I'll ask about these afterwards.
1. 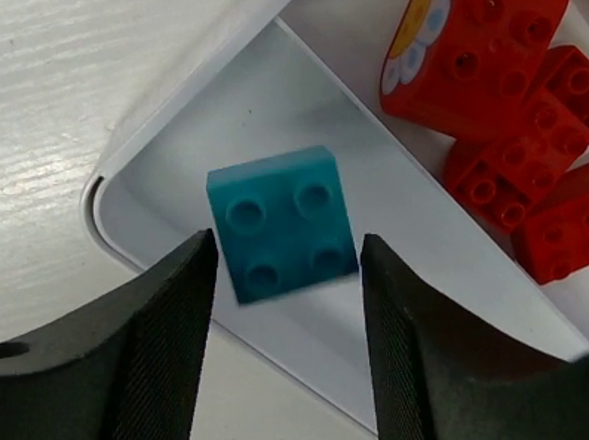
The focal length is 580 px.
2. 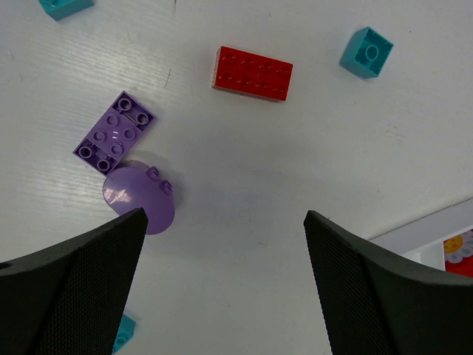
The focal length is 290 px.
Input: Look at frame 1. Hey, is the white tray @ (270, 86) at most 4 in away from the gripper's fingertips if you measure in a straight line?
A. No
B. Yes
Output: B
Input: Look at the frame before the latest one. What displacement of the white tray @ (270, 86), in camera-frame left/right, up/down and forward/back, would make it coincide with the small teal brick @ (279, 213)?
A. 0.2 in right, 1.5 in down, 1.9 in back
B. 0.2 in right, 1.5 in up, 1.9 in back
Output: A
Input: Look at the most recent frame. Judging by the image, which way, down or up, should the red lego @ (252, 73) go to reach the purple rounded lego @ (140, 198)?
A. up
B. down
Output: B
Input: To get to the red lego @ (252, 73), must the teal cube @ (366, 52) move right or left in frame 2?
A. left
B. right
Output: A
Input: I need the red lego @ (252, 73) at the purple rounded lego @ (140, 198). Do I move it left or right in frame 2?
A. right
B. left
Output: B
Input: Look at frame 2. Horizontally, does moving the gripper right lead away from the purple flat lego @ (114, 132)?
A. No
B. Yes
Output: B
